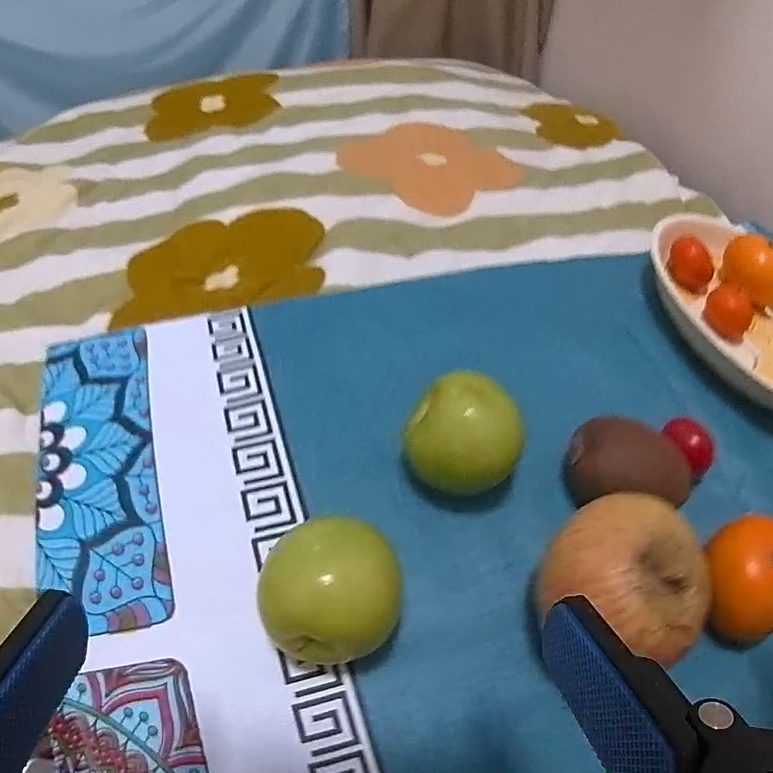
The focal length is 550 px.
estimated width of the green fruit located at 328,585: 4.9 cm
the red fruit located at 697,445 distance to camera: 22.3 cm
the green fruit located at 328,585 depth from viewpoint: 17.3 cm
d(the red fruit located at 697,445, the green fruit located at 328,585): 19.7 cm
